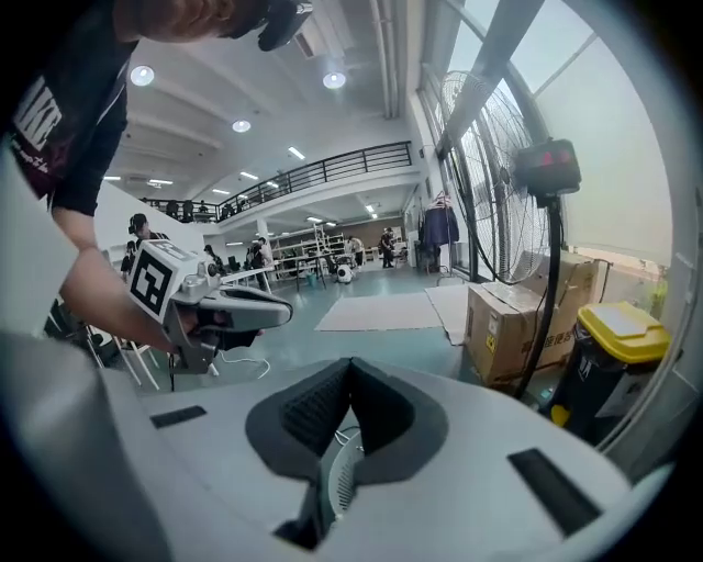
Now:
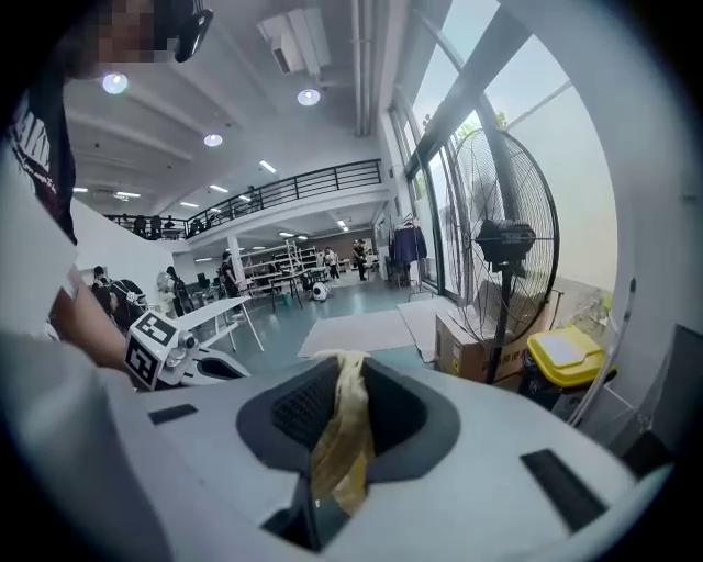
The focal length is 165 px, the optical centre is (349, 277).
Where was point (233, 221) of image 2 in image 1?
[262, 204]
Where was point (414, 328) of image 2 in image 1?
[442, 311]
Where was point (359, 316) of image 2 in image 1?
[384, 297]
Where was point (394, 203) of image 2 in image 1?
[425, 185]
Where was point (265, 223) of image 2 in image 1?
[293, 206]
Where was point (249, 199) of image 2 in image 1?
[278, 184]
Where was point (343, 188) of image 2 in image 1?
[371, 170]
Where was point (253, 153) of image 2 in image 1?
[281, 139]
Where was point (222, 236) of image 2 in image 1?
[251, 219]
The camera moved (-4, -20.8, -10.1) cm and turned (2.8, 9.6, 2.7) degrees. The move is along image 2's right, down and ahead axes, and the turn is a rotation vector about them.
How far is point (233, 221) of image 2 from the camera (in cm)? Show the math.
Same point in image 1: (262, 204)
Lens distortion: too large to triangulate
Depth by eye ≈ 449.0 cm
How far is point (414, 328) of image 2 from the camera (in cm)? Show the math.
Same point in image 1: (442, 311)
Lens distortion: too large to triangulate
Depth by eye ≈ 188.7 cm
